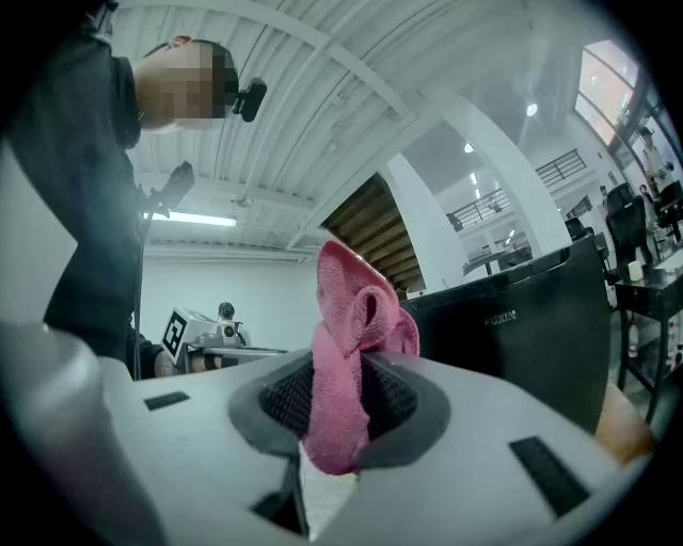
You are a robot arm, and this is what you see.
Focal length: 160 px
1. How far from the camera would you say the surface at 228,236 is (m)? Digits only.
2.57
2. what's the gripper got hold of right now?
It's holding a pink towel-like cloth between its jaws.
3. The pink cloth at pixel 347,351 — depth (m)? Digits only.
0.09
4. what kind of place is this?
Indoor workspace with a high white ceiling.
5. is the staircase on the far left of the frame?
No, it's right of centre.
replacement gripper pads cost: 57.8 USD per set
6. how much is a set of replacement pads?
57.8 USD
